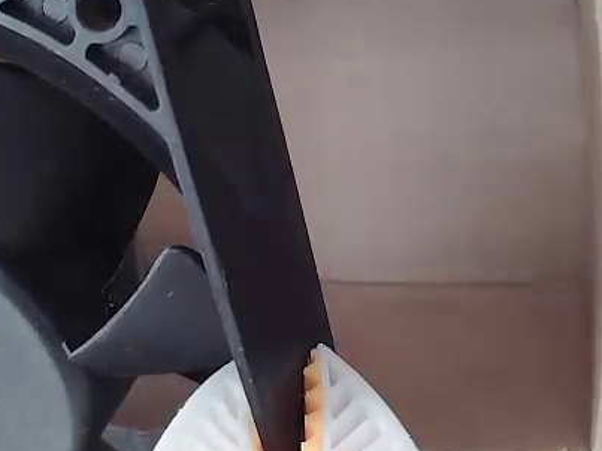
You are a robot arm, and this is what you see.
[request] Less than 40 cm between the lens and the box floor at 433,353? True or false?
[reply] True
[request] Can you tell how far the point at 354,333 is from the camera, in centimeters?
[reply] 19.5 cm
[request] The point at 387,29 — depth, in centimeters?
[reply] 20.6 cm
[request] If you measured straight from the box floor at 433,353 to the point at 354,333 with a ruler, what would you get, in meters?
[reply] 0.023 m
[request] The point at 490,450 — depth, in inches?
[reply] 5.4 in
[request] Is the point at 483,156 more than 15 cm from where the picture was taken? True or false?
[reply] True
